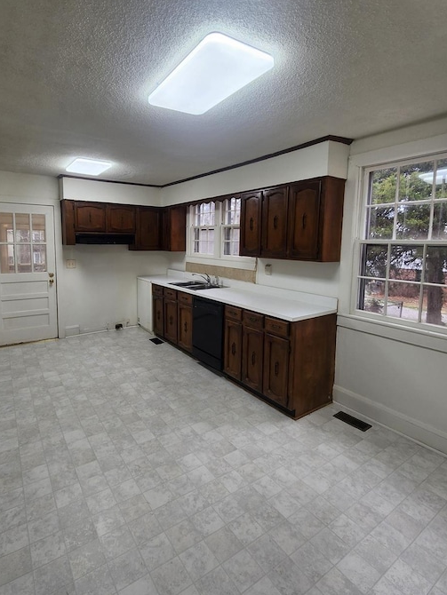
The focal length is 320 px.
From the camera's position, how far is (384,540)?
1.90 metres

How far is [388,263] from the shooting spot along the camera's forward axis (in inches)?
112

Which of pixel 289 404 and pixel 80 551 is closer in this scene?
pixel 80 551

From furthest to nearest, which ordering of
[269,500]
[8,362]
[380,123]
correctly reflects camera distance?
[8,362], [380,123], [269,500]

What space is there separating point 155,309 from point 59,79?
3.64m

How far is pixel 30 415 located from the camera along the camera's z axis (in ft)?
9.36

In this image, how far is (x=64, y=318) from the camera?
4.93 metres

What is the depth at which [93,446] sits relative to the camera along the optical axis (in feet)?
8.20

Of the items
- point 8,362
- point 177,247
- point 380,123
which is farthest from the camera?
point 177,247

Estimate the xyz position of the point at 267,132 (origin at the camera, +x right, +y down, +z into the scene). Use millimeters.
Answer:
(375, -1423, 2709)

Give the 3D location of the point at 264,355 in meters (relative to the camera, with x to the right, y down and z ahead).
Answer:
(0.38, 0.54, 3.18)

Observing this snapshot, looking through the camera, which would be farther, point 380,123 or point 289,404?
point 289,404

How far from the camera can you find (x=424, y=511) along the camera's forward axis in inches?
82.8

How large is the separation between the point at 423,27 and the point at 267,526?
2563 mm

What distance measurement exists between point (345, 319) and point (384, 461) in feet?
3.84

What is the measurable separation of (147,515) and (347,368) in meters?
2.13

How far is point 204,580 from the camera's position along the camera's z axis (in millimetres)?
1608

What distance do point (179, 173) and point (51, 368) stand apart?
3.00m

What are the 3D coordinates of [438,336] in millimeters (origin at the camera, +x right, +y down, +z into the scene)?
(1610, 277, 2588)

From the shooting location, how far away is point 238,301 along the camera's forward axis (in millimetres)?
3509

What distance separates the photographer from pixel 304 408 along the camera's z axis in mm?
3082

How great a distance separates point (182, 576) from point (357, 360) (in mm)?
2190

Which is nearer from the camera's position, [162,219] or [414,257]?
[414,257]
